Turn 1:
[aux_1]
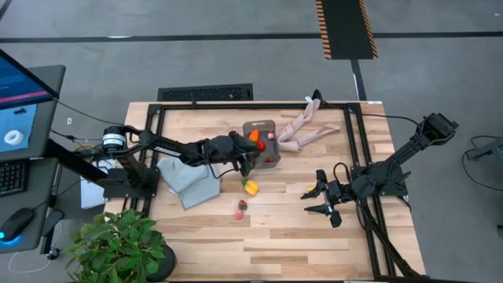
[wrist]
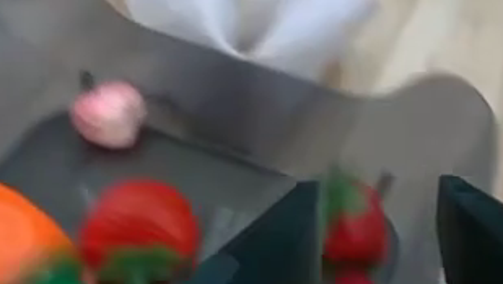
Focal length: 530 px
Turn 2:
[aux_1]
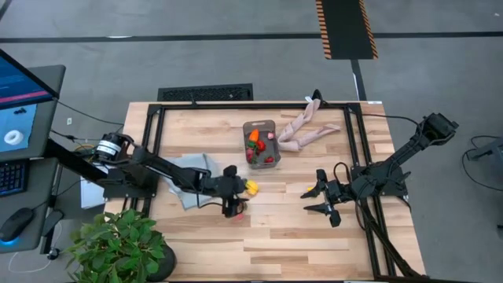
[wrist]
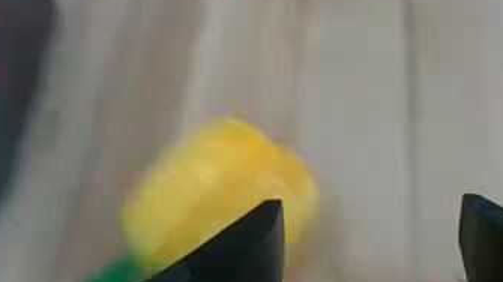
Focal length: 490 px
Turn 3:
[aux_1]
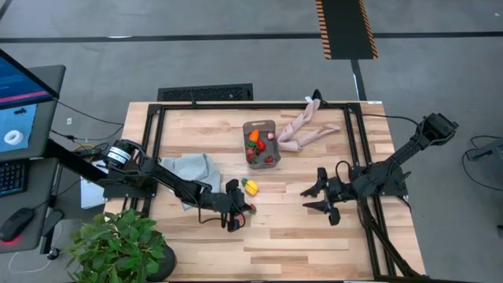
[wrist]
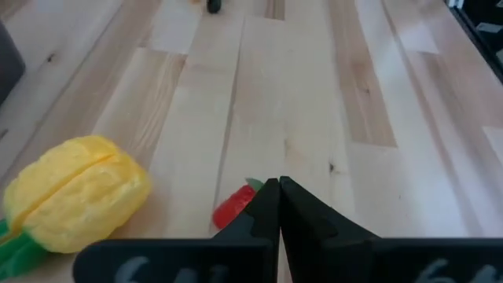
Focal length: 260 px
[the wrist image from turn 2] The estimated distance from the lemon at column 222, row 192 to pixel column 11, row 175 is 9.6 centimeters.
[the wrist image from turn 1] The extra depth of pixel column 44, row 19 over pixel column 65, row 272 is 5.1 centimeters.
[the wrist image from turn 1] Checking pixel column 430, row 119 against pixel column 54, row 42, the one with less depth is pixel column 430, row 119.
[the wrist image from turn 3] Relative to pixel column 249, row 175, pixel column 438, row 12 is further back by 17.3 centimeters.
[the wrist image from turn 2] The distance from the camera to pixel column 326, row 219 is 16.9 centimeters.
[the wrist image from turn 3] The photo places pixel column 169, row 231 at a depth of 13.9 centimeters.
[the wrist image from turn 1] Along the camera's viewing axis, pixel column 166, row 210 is 19.7 centimeters out.
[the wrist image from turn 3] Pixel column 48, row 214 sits 10.1 centimeters from the camera.
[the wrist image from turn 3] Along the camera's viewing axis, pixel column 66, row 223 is 10.3 centimeters out.
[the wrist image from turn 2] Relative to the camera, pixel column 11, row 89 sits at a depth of 18.8 centimeters.
